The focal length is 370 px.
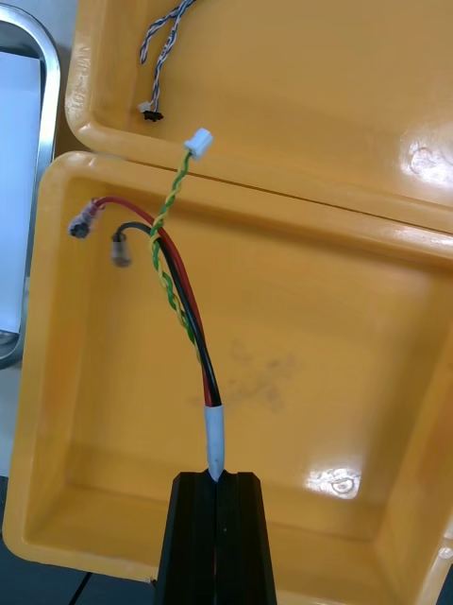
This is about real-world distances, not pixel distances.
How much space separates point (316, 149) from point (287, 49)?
73mm

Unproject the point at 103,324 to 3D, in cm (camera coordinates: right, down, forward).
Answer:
(-9.7, 1.9, 31.3)

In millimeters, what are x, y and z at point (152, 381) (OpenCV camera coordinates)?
(-57, 69, 323)

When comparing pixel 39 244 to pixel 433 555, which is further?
pixel 433 555

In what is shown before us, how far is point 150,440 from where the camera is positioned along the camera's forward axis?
0.335m

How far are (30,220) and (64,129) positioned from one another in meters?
0.075

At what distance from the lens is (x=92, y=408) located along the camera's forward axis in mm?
328

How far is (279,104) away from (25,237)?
223mm

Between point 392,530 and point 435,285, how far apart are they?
0.734 feet

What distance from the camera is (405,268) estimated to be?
0.301 meters

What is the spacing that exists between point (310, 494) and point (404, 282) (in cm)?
21.1

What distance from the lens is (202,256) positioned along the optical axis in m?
0.300

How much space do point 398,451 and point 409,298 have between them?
0.142 metres

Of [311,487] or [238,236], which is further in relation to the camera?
[311,487]

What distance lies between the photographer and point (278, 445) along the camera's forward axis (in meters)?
0.335

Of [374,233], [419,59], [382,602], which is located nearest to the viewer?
[374,233]

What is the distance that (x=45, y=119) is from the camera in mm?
257

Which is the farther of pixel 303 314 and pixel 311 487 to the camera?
pixel 311 487

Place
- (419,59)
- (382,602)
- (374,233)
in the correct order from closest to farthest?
1. (374,233)
2. (419,59)
3. (382,602)

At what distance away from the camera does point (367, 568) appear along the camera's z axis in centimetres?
32.8

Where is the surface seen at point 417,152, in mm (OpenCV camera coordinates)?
(153, -114, 283)

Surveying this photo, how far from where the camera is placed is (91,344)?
1.037ft

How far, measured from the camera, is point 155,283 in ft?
0.999
